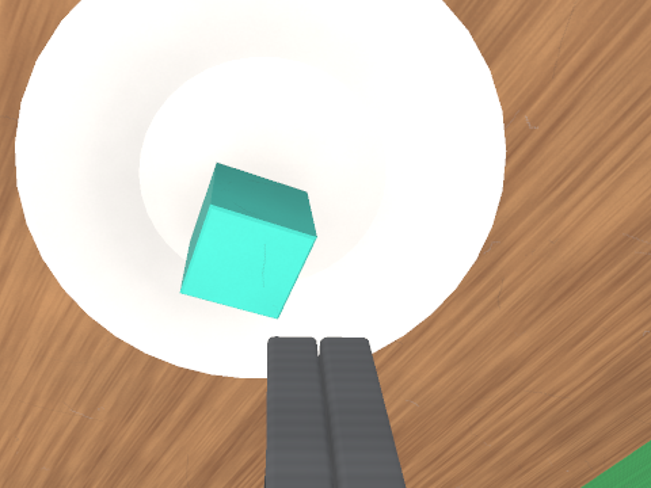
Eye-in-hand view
To line the gripper up with the block, it needs to move 16 mm left.
To line the gripper up with the point at column 109, row 278, it needs to move 66 mm left.
To line the gripper up with the plate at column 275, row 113, it needs to move 8 mm left.
To line the gripper up with the point at column 274, row 178, it needs to move 8 mm left.
To line the gripper up with the point at column 170, row 319, it needs to move 47 mm left.
Depth-wise, along the approach, the block lies in front of the fingers by 52 mm.
The remaining forward travel before the fingers are even with the plate is 84 mm.
The up/down offset of the plate from the tool axis, in the gripper's frame, is 28 mm up.
